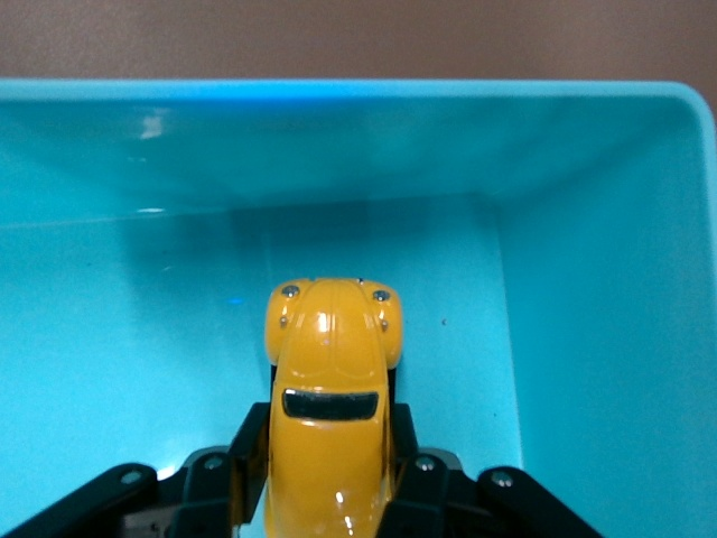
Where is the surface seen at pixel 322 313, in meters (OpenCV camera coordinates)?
(-0.013, 0.015, 0.149)

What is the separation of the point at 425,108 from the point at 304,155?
49mm

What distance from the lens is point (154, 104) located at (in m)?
0.108

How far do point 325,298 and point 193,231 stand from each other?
0.080m

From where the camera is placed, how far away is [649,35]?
25.7 cm

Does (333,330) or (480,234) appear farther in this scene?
(480,234)

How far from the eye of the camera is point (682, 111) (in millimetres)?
132

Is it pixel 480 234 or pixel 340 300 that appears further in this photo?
pixel 480 234

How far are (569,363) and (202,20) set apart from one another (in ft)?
0.736

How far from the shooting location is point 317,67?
203 millimetres

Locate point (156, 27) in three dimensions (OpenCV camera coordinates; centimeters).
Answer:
(-8.9, -10.6, 18.7)

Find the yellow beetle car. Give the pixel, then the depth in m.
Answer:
(328,417), 0.136 m

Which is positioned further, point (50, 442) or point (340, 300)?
point (50, 442)

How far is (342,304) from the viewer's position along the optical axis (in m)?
0.152

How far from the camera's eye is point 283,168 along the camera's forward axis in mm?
165

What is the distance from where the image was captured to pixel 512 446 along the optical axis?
230 millimetres

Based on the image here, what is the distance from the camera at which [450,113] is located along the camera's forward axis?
13.2cm

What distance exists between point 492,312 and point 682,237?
4.06 inches
